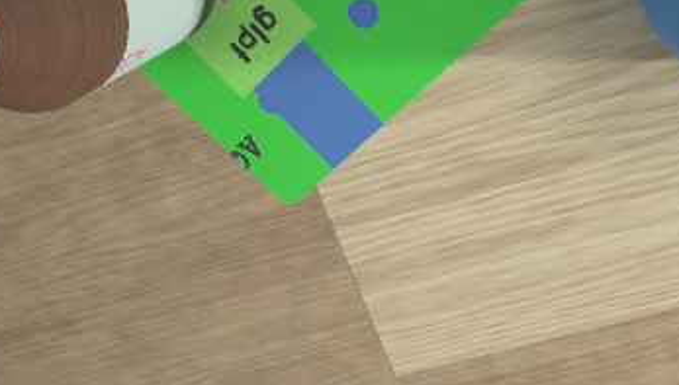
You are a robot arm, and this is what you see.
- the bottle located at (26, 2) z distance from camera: 21.2 centimeters
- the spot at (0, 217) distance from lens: 148.7 centimeters
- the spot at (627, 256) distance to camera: 33.8 centimeters
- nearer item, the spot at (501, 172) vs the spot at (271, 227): The spot at (501, 172)
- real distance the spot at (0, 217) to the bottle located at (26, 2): 138.3 centimeters
